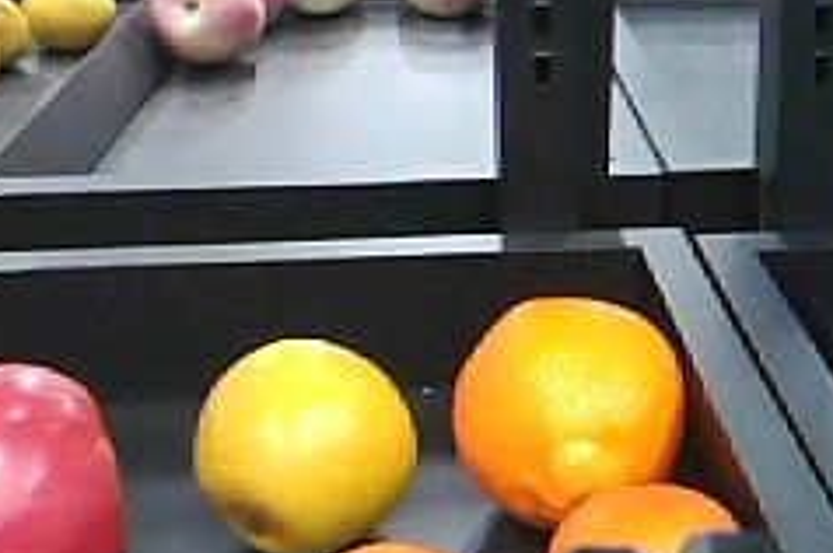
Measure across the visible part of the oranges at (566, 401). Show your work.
Physical size ≈ 9.4 cm
Edges: (458, 449), (676, 354)
Apparent size = √((676 - 458)² + (449 - 354)²) = 238 px
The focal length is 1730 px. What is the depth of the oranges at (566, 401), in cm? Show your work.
Distance = focal length × physical size / apparent size = 1730 × 9.4 / 238 = 68.3 cm
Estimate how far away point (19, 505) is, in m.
0.574
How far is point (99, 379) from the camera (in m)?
0.794
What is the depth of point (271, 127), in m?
1.197
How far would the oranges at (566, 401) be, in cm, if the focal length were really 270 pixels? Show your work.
Distance = focal length × physical size / apparent size = 270 × 9.4 / 238 = 10.7 cm
